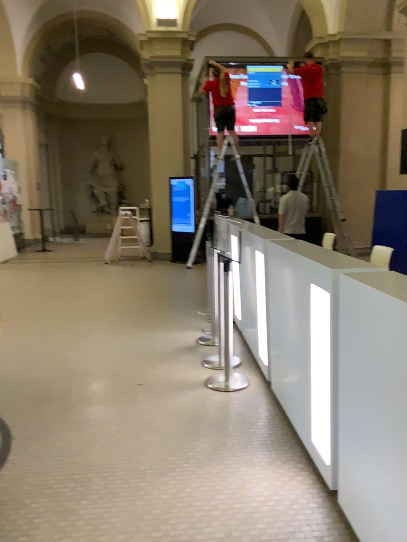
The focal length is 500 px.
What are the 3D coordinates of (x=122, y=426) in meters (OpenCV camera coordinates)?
(-0.52, 1.00, 3.22)

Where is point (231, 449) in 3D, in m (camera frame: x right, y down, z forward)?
(0.16, 1.05, 2.91)

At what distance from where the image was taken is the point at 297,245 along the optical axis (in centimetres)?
289

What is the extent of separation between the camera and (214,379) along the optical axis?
4.00 metres

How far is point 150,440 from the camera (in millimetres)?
3037

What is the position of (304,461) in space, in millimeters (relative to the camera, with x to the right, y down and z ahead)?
(561, 1063, 2764)

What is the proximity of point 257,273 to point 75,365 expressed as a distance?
1.78 m

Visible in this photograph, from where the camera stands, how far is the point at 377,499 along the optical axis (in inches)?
71.7

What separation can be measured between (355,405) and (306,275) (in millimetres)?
762

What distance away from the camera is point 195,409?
3.46 meters

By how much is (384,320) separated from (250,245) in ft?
8.09

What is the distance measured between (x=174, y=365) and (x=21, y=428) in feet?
4.80

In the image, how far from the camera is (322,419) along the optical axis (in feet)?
7.95

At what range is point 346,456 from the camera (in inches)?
84.0

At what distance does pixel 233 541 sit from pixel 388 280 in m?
1.31

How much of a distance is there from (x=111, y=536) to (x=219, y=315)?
2278 millimetres

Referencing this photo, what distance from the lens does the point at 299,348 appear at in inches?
109

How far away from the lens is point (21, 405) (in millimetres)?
3545
